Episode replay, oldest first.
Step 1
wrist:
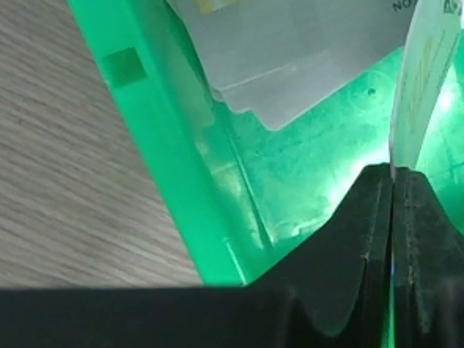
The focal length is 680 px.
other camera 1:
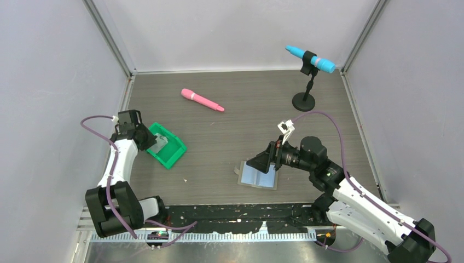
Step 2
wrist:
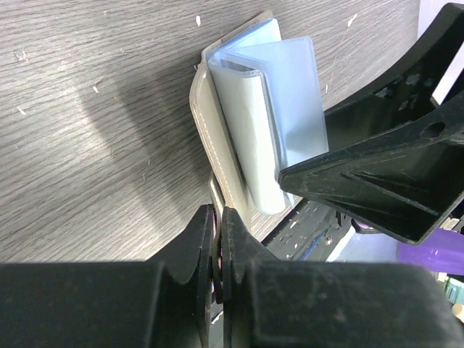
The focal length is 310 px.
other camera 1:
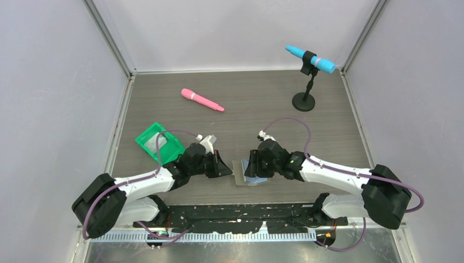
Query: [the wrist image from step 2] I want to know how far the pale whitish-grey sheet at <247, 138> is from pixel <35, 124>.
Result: ~101 millimeters
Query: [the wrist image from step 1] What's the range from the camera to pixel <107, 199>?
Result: ~234 millimeters
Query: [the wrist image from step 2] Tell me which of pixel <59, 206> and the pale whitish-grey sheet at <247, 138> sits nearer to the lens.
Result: pixel <59, 206>
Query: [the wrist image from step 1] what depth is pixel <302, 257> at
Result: ~96 millimeters
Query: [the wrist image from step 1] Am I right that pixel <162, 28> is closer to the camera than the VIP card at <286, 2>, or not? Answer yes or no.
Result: yes
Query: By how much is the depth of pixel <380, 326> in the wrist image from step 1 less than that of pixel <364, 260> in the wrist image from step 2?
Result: 458 millimeters
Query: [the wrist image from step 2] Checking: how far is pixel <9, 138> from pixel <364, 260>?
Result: ~553 millimeters
